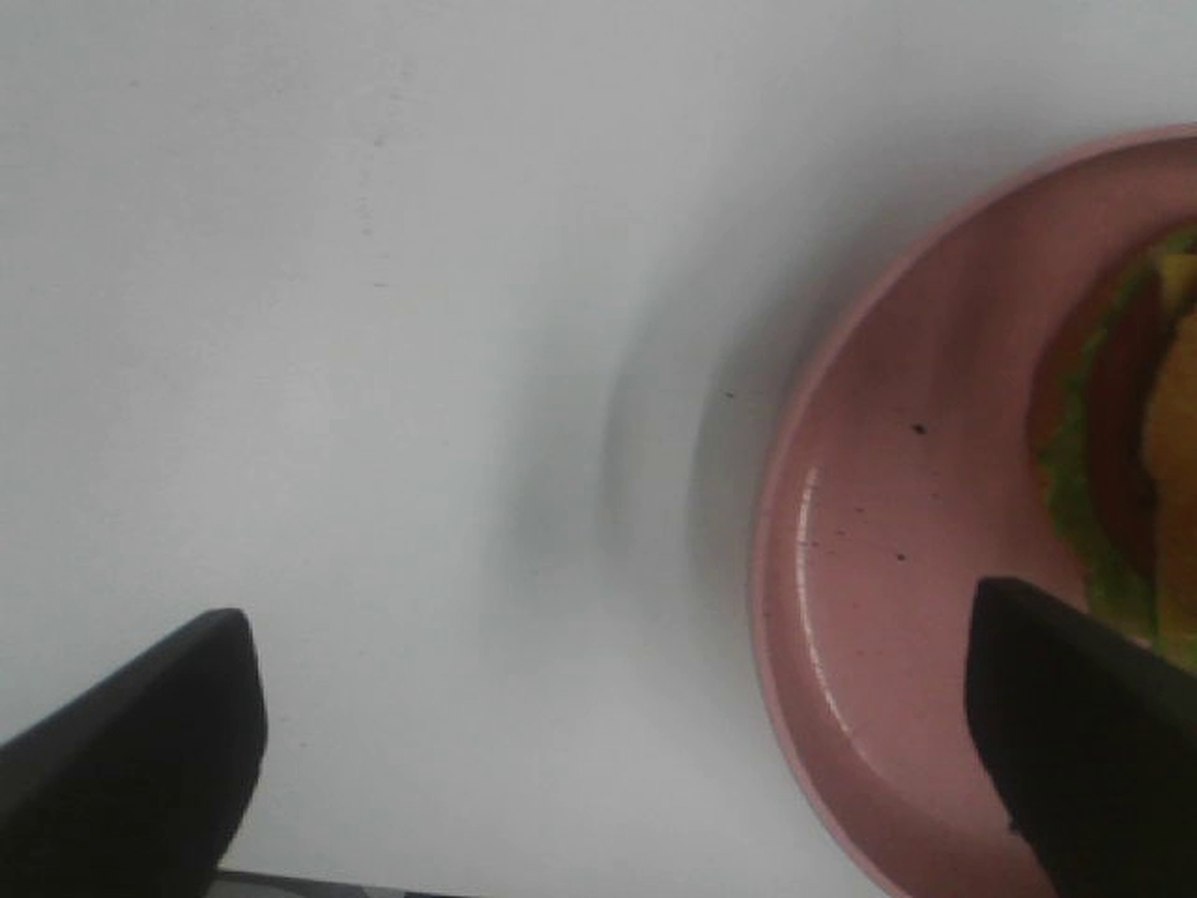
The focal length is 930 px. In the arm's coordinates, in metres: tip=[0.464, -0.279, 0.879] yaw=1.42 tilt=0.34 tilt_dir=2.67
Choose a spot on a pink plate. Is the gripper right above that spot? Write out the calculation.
Pink plate: at (900, 491)
Where the gripper would land: (541, 526)
Error right in the picture ≈ 0.086 m
Error up in the picture ≈ 0.009 m
Picture right, in the arm's axes = (cos(yaw), sin(yaw)) = (cos(1.42), sin(1.42)) = (0.150, 0.989)
Picture up, in the arm's axes = (-sin(yaw), cos(yaw)) = (-0.989, 0.150)
Move = error right · picture right + error up · picture up = 0.086 · (0.150, 0.989) + 0.009 · (-0.989, 0.150) = (0.004, 0.086) m
Goal = tip + move = (0.464, -0.279) + (0.004, 0.086) = (0.468, -0.193) m
Distance to move = √(0.004² + 0.086²) = 0.086 m
Lined up (within 0.02 m)? 0.086 ≥ 0.02, so no
